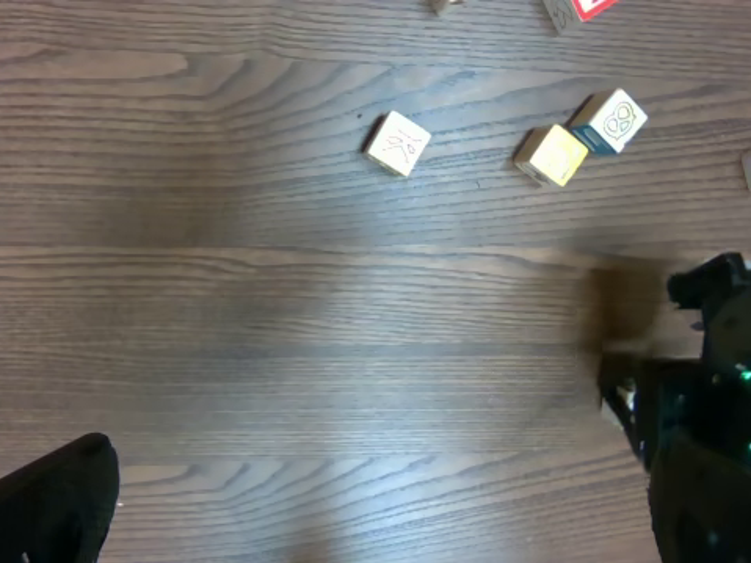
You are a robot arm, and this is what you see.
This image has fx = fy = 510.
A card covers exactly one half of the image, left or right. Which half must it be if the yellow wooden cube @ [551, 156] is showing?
left
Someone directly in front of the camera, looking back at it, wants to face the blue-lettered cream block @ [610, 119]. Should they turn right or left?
left
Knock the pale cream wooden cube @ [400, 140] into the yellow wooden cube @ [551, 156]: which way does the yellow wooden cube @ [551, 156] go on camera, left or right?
right
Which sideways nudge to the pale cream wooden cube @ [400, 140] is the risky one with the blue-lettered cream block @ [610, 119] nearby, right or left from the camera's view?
right
